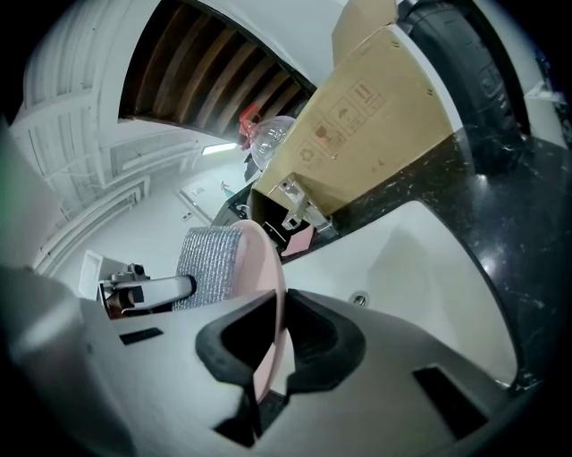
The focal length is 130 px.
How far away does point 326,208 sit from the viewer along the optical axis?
15.44 inches

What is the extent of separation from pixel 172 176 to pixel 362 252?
3.259 metres

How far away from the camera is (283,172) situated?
1.128ft

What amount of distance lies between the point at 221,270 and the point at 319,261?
8.86 inches

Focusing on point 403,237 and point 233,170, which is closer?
point 403,237

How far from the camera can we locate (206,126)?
1386mm

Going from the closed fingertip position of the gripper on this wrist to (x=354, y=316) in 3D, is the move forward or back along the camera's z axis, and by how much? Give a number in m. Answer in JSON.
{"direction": "back", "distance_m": 0.043}

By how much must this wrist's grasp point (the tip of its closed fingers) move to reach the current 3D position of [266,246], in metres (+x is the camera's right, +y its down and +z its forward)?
(-0.011, -0.032, 0.018)

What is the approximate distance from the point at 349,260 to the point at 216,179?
3371 millimetres

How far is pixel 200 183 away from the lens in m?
2.558

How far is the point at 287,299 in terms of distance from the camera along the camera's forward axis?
99 mm

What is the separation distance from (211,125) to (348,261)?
216.8 cm

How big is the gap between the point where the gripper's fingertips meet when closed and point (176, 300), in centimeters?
13.1

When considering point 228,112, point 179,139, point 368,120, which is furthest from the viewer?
point 179,139

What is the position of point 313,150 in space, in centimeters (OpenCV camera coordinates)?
(6.3, -17.2, 28.8)

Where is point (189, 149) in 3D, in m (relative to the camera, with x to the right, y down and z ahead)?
(-1.818, -1.401, 2.008)

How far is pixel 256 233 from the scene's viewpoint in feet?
0.479

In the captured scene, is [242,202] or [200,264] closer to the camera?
[200,264]

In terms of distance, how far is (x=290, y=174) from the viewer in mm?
332

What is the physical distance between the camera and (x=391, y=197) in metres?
0.240

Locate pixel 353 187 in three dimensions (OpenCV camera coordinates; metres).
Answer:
(0.179, -0.097, 0.332)

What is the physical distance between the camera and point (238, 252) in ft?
0.491

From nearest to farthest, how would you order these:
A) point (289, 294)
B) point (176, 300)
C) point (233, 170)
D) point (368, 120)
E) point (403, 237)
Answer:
point (289, 294) < point (176, 300) < point (403, 237) < point (368, 120) < point (233, 170)

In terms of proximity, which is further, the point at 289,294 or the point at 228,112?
the point at 228,112

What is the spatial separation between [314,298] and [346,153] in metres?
0.311

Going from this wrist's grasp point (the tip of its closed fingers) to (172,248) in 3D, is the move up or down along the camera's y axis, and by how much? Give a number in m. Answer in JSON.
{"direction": "down", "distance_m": 0.321}

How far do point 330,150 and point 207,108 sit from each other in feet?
6.099
